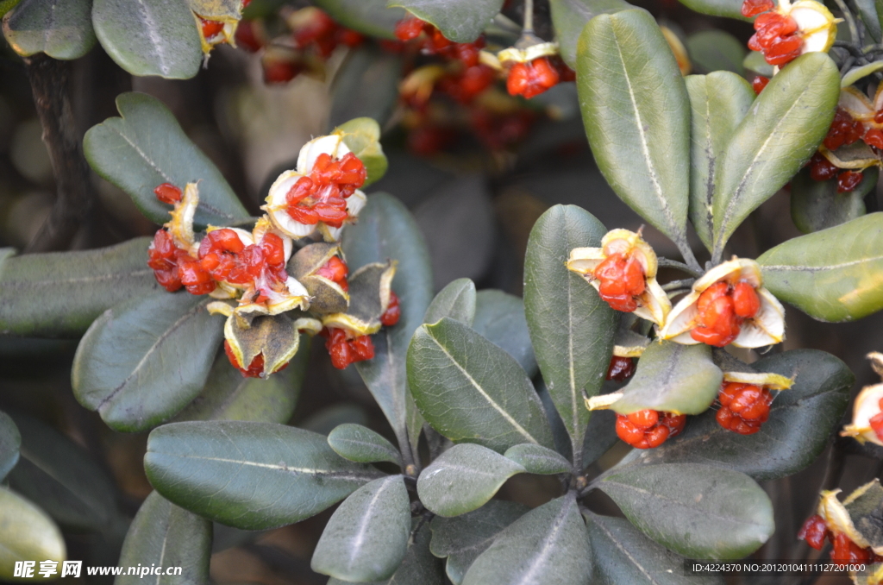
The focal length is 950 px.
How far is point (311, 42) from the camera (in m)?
0.301
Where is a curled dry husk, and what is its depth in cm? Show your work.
Location: (749, 327)
Endpoints: (671, 310), (781, 305)
Size in the image = √((781 - 671)² + (310 - 305)²) = 110 px
Real size ≈ 2.1 cm
Depth = focal length × real size / size in the image = 950 × 2.1 / 110 = 18.1 cm
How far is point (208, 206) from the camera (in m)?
0.218
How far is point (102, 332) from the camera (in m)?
0.208
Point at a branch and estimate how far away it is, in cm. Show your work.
Location: (60, 154)
Endpoints: (51, 59), (65, 248)
Size in the image = √((65 - 51)² + (248 - 59)²) = 190 px
Real size ≈ 4.8 cm
Depth = focal length × real size / size in the image = 950 × 4.8 / 190 = 24.0 cm
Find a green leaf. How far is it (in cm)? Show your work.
Location: (566, 315)
Endpoints: (556, 205), (579, 460)
Size in the image = √((579 - 556)² + (460 - 205)²) = 256 px
Real size ≈ 5.3 cm
Depth = focal length × real size / size in the image = 950 × 5.3 / 256 = 19.7 cm
